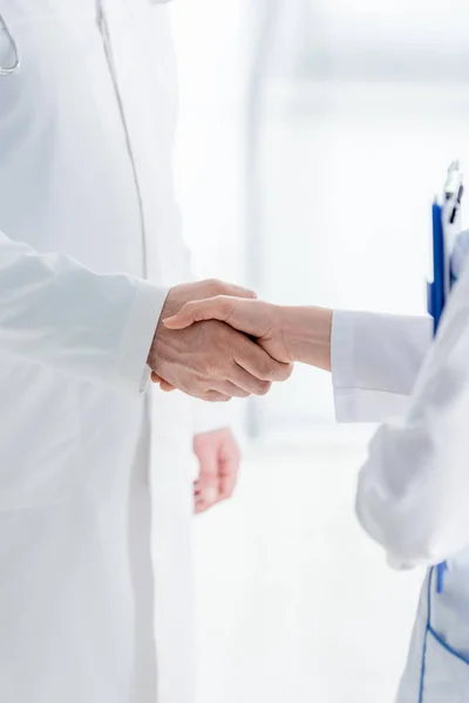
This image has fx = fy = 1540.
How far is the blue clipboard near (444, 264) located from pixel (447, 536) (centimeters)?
20.6 centimeters

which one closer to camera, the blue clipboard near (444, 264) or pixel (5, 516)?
the blue clipboard near (444, 264)

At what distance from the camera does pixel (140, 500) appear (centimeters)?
151.6 centimeters

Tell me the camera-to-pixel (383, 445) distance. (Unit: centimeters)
108.1 centimeters

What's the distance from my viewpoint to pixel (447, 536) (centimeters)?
106.6 centimeters

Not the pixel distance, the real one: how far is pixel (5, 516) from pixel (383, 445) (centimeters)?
51.9 centimeters

